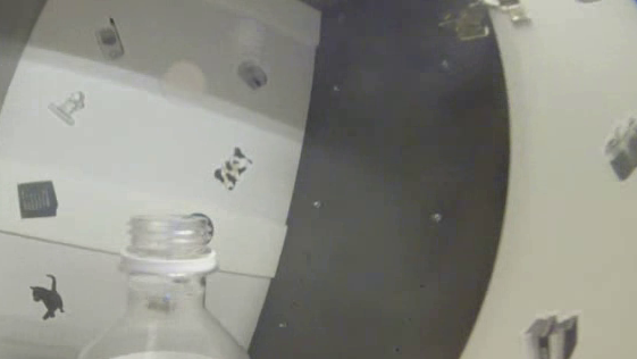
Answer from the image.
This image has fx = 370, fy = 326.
How far from the camera would you say point (390, 34) is? [m]
Roughly 0.399 m from the viewpoint.
Does point (56, 272) lie farther from the camera than point (175, 101)?
no
Which is farther away in this picture, point (376, 299) or point (173, 297)?
Point (376, 299).
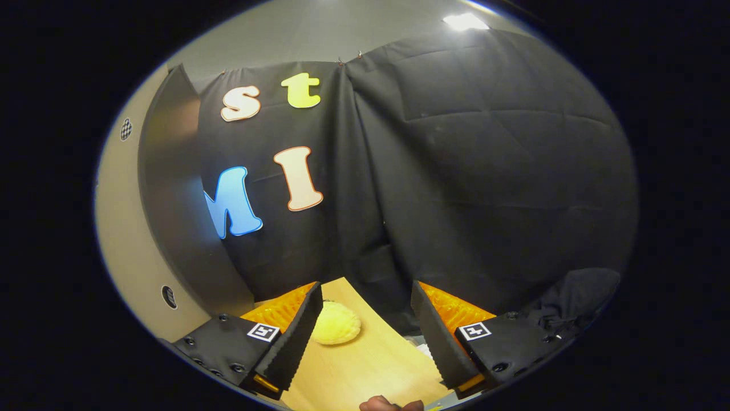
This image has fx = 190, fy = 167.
How far from the camera would you say point (376, 132) is? [m]
Roughly 0.715 m from the viewpoint.
Does point (386, 282) lie farther from the camera than point (242, 192)?
yes
Which is farther away in this picture, point (424, 256) or point (341, 337)?
Point (424, 256).
